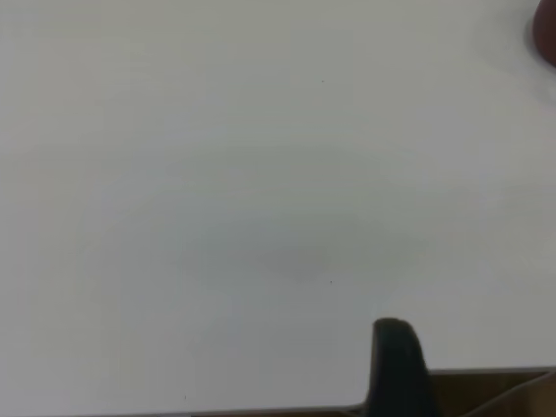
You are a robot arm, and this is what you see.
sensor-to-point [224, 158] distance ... 53.5 cm.
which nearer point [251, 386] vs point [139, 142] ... Point [251, 386].
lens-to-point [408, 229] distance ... 50.1 cm.
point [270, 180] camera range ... 52.4 cm.
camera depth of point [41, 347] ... 46.5 cm.
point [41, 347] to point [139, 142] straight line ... 19.1 cm.
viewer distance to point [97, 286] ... 48.5 cm.
